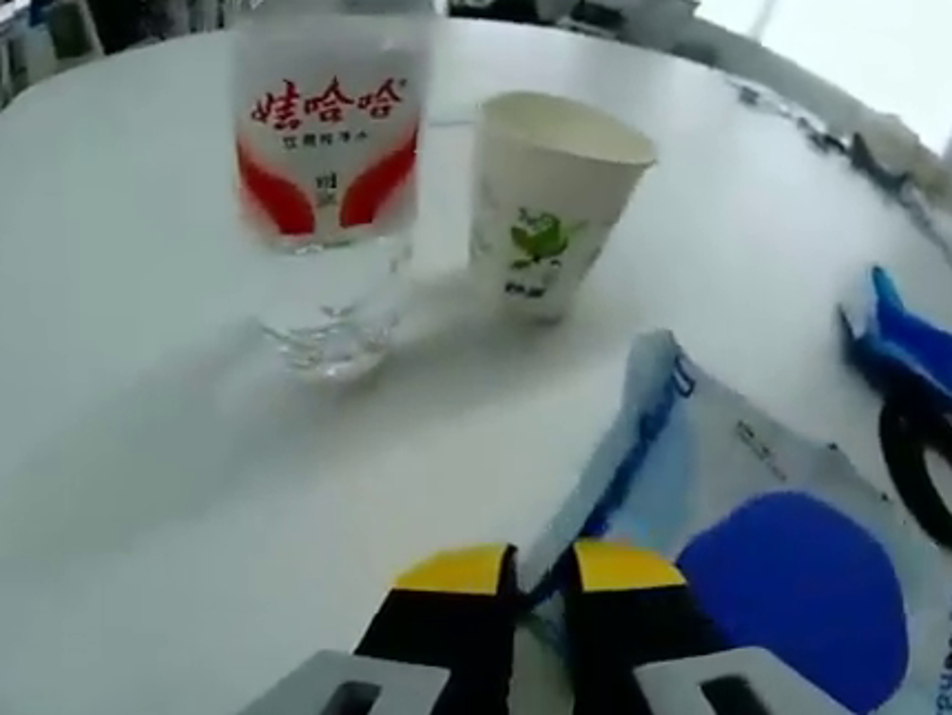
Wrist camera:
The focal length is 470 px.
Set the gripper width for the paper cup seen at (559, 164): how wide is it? Width-wise, the paper cup seen at (559, 164) comes in at 56 mm.
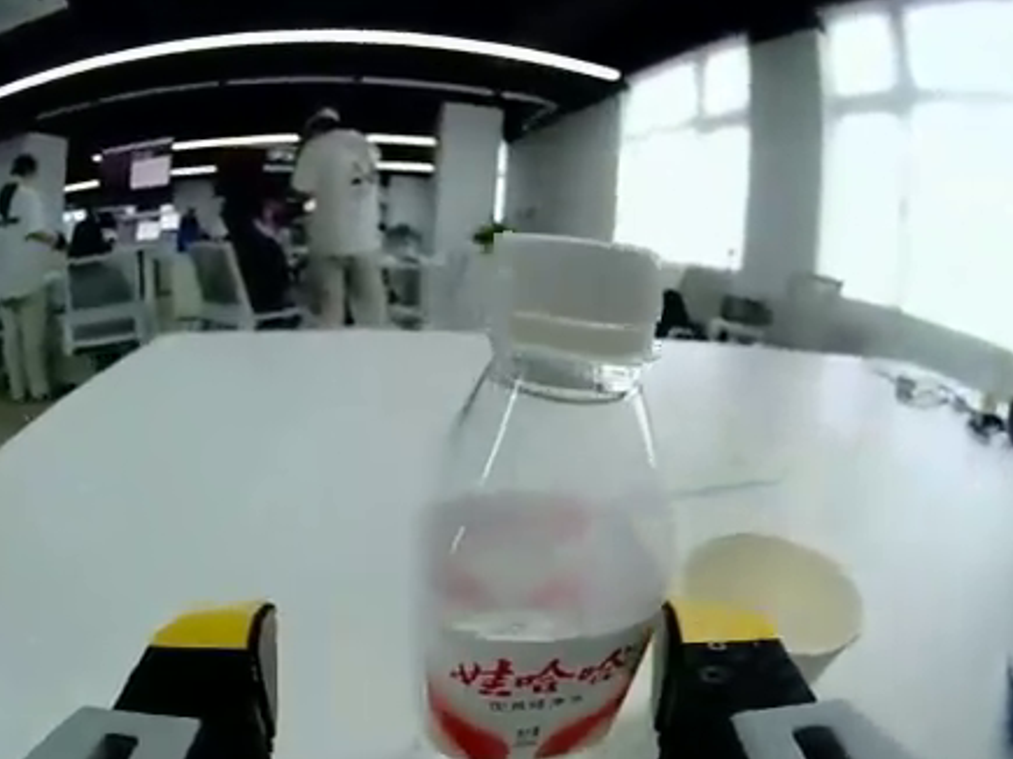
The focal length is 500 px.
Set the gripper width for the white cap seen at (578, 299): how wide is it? Width-wise, the white cap seen at (578, 299) comes in at 18 mm.
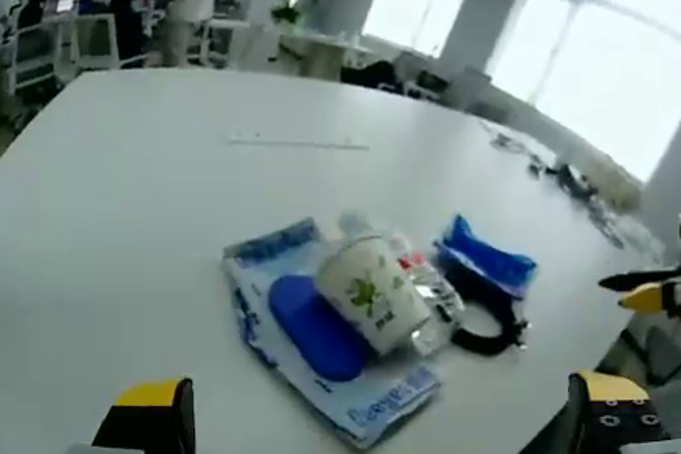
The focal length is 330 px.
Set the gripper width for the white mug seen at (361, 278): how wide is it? Width-wise, the white mug seen at (361, 278) comes in at 58 mm.
